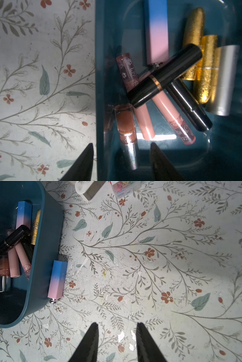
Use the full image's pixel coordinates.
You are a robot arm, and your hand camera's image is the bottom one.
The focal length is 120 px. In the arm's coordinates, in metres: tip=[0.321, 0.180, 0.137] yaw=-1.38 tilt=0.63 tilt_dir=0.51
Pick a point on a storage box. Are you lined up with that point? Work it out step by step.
Storage box: at (50, 233)
Spot straight below the gripper: (135, 301)
Gap right in the picture ≈ -0.147 m
Gap up in the picture ≈ 0.110 m
Picture right, in the arm's axes = (cos(yaw), sin(yaw)) = (cos(-1.38), sin(-1.38)) = (0.190, -0.982)
Picture up, in the arm's axes = (-sin(yaw), cos(yaw)) = (0.982, 0.190)
Move = gap right × picture right + gap up × picture up = -0.147 × (0.190, -0.982) + 0.110 × (0.982, 0.190) = (0.080, 0.165) m
Target = tip + move = (0.321, 0.180) + (0.080, 0.165) = (0.401, 0.345) m
Distance to move = √(0.080² + 0.165²) = 0.183 m
Lined up (within 0.02 m)? 0.183 ≥ 0.02, so no
